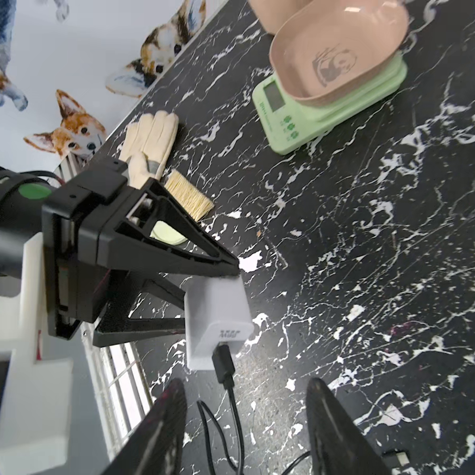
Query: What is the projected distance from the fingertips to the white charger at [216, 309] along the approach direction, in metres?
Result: 0.050 m
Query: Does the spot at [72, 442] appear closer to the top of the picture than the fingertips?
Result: no
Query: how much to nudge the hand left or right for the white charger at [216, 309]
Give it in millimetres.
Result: left: 17 mm
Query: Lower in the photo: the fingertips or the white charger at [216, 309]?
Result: the fingertips
